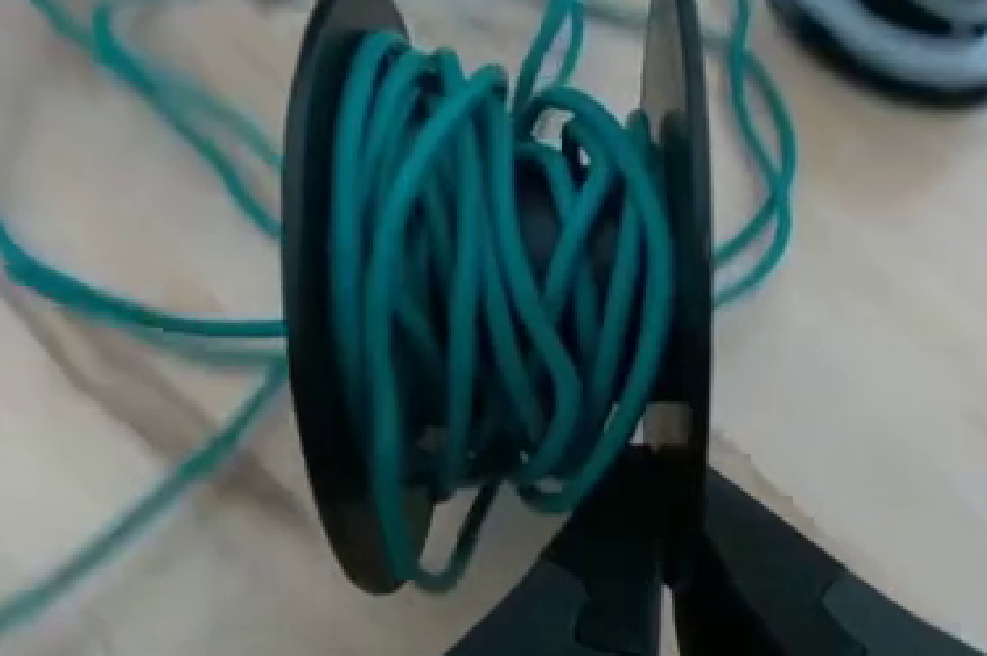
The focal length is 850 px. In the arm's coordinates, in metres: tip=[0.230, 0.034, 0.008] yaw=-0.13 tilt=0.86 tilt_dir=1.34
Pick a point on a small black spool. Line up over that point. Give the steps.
Small black spool: at (492, 261)
Spot straight below the gripper: (668, 487)
Error right in the picture: about -0.023 m
Error up in the picture: about 0.016 m
Picture right, in the arm's axes = (cos(yaw), sin(yaw)) = (cos(-0.13), sin(-0.13)) = (0.992, -0.130)
Picture up, in the arm's axes = (-sin(yaw), cos(yaw)) = (0.130, 0.992)
Move = error right * picture right + error up * picture up = -0.023 * (0.992, -0.130) + 0.016 * (0.130, 0.992) = (-0.021, 0.019) m
Target = tip + move = (0.230, 0.034) + (-0.021, 0.019) = (0.209, 0.053) m
Distance to move = sqrt((-0.021)^2 + 0.019^2) = 0.028 m
Lined up before the move (within 0.02 m)? 0.028 >= 0.02, so no
